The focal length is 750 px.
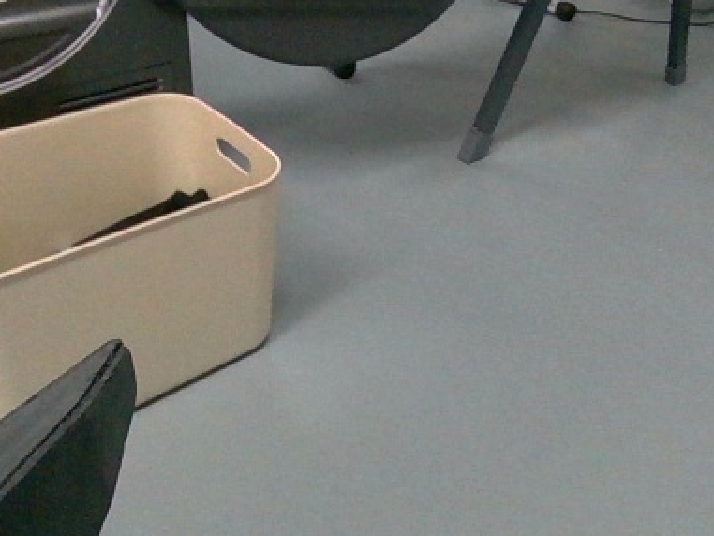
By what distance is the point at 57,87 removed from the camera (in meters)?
0.953

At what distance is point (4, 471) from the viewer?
0.242ft

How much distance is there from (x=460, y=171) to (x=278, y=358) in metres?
0.554

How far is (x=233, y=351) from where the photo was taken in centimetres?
82.5

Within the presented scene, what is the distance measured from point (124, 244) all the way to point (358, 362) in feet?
1.121

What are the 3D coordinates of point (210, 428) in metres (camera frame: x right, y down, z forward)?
(-0.156, 0.170, 0.806)

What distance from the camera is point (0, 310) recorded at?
61.4 centimetres

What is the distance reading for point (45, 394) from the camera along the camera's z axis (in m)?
0.085

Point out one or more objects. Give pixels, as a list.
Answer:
- dark cloth (175,203)

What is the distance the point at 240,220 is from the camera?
72.9 centimetres

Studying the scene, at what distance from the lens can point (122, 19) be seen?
3.143ft

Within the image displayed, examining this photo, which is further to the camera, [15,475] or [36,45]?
[36,45]

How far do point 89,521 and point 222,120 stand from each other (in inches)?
31.48

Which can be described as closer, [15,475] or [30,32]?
[15,475]

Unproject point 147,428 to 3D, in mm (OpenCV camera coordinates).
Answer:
(-223, 169, 802)

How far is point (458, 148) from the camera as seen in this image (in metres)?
1.368

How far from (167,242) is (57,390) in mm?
619
